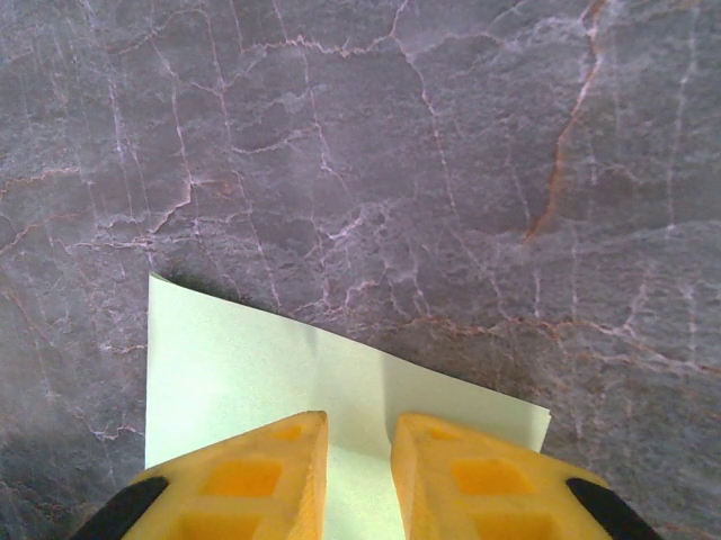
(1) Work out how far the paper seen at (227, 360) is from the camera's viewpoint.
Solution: 10.7 centimetres
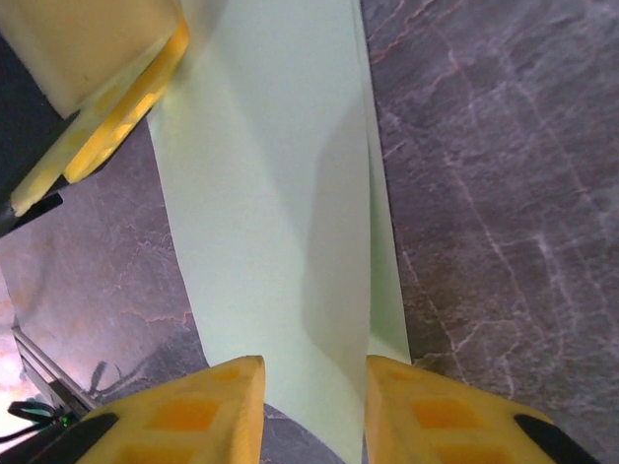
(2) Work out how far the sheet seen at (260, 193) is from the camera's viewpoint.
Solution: 11.3 centimetres
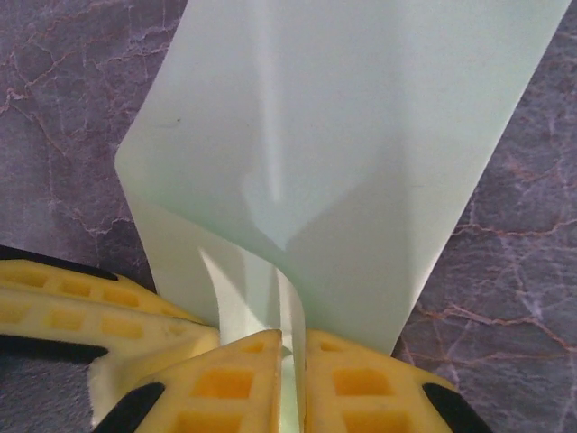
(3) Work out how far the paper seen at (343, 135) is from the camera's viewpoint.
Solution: 9.1 centimetres
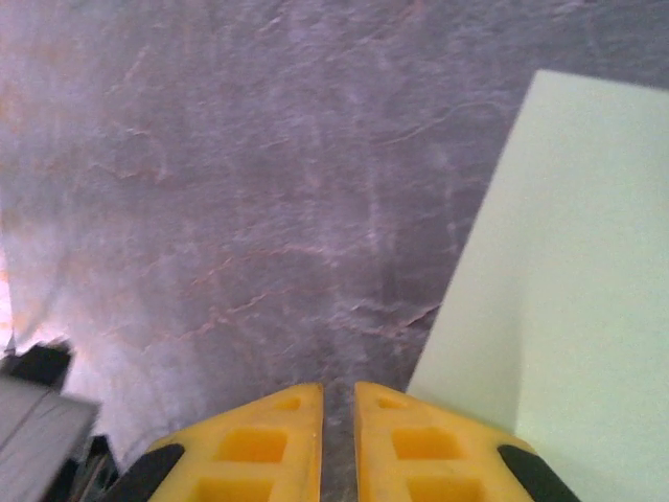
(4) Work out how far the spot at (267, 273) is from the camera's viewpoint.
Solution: 13.5 centimetres
